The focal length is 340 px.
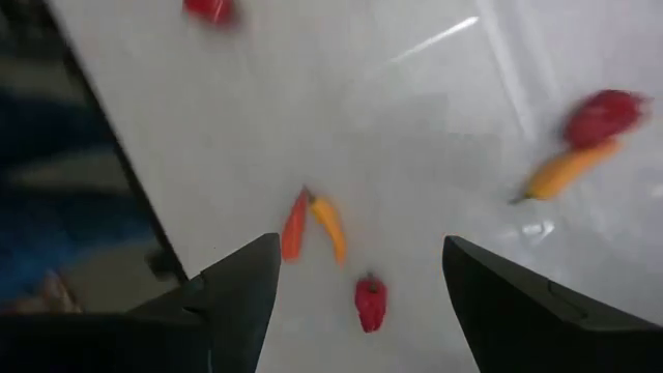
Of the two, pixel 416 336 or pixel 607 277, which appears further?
pixel 416 336

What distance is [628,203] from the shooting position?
0.675 ft

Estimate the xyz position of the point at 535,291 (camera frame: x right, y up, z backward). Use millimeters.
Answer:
(42, -21, -69)

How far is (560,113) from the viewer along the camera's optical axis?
204mm

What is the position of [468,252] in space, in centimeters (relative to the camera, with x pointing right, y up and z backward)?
(3.7, -1.7, -9.2)

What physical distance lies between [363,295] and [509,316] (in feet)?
0.58

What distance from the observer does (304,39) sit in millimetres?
232

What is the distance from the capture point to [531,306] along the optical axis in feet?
0.22

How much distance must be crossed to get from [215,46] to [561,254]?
282 mm

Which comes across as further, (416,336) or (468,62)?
(416,336)

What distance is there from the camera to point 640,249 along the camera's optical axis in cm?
20.9

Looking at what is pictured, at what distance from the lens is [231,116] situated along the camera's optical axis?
10.11 inches

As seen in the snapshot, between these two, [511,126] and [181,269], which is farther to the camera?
[181,269]

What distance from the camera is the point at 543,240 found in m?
0.22

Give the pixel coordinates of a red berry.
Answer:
(370, 300)

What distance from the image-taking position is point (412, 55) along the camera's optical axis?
0.22 metres

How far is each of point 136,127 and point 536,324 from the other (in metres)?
0.30

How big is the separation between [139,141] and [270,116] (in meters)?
0.12
